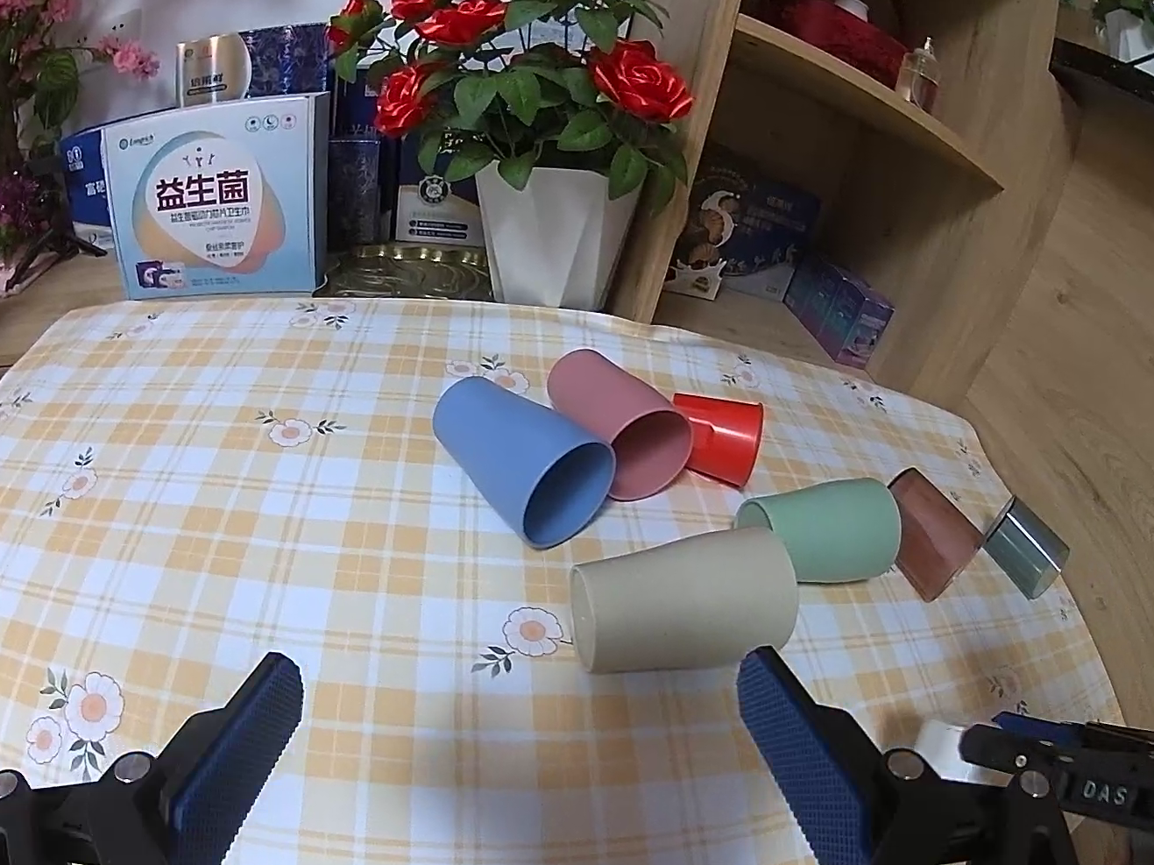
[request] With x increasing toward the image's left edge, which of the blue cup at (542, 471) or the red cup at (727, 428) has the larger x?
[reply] the blue cup
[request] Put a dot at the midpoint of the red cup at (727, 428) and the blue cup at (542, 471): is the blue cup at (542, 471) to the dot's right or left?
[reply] left
